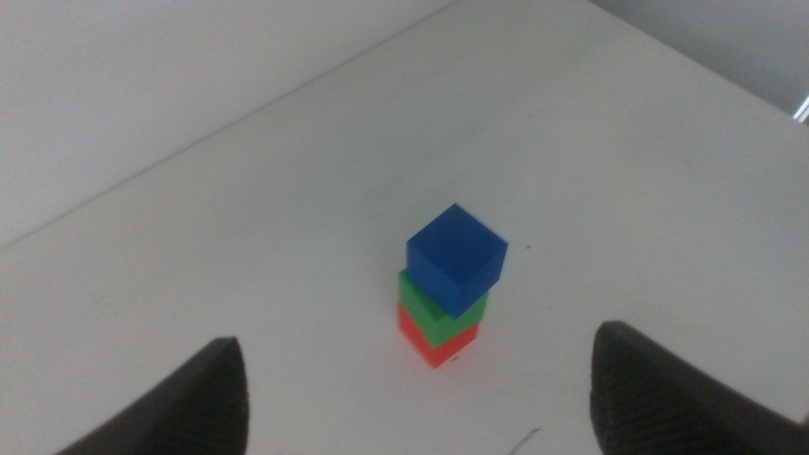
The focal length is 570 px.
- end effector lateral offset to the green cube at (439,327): Right: 2.2 cm
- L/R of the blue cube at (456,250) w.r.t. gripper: Right
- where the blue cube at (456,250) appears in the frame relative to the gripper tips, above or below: Above
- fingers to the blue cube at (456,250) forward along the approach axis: 25.0 cm
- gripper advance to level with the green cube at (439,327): 26.4 cm
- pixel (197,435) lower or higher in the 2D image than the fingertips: Lower
